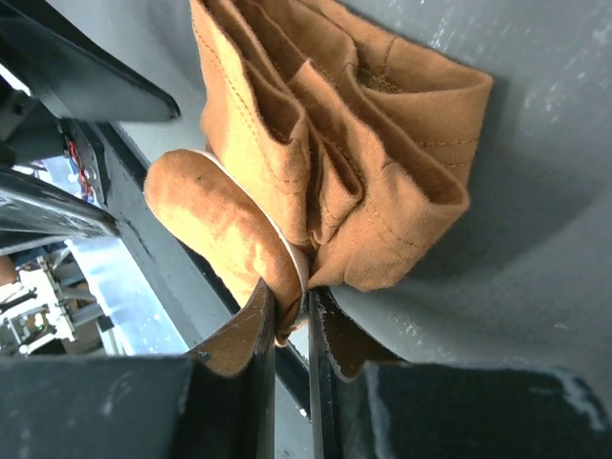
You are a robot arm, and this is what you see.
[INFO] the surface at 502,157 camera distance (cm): 8.4
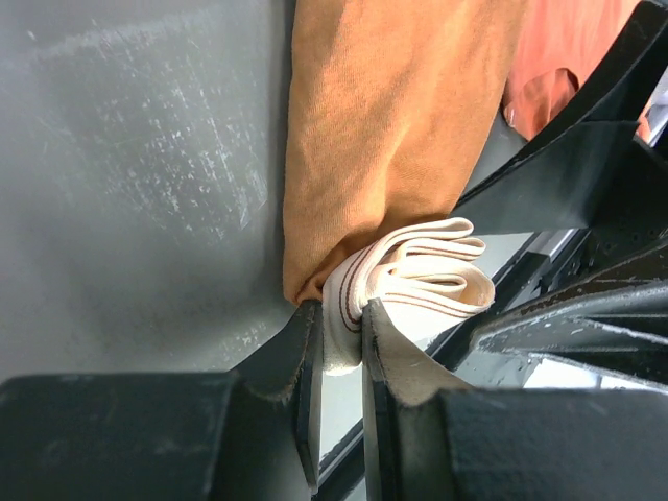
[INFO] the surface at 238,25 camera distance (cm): 10.9
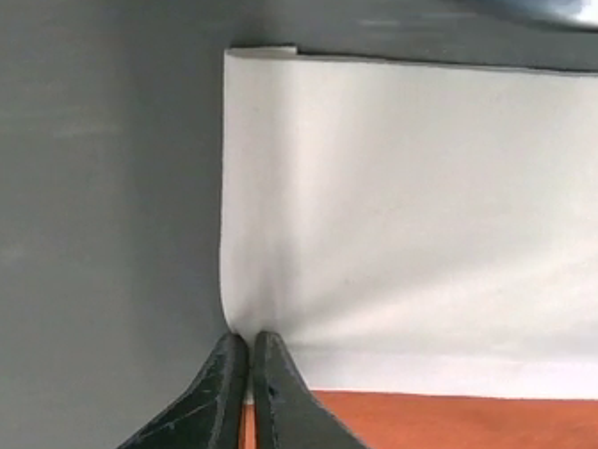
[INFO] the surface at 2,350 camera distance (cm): 14.7
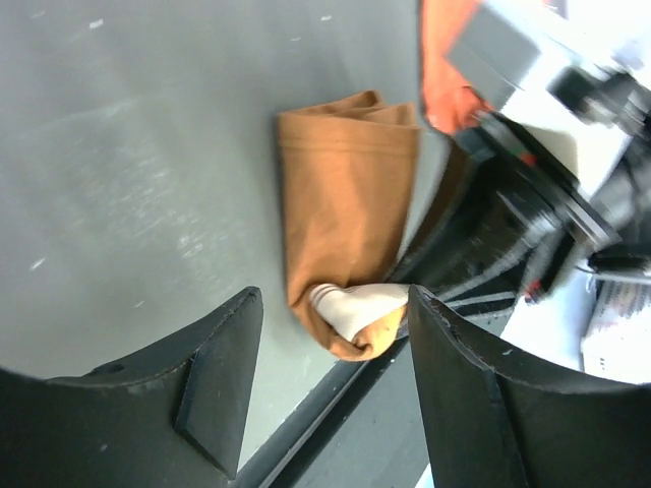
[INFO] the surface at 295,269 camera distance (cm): 21.7
